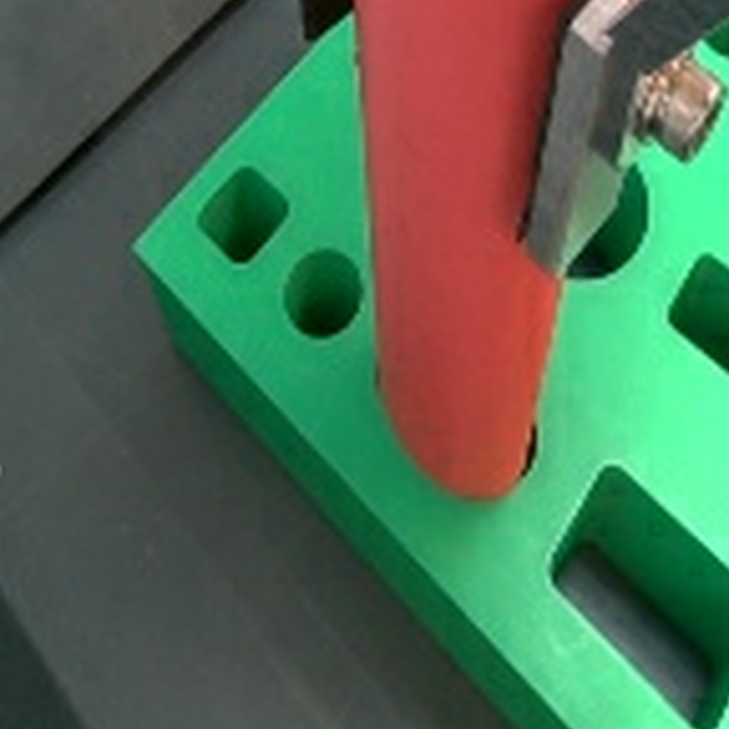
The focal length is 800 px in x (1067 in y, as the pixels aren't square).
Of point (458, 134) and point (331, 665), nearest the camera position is point (458, 134).
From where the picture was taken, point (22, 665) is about 27.0cm away.
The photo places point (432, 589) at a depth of 23.9cm.
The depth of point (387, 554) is 26.0cm.
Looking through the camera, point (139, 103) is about 37.5cm away.
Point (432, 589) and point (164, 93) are 23.3cm apart.
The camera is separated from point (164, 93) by 37.7cm.
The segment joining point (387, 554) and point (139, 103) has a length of 21.4cm.
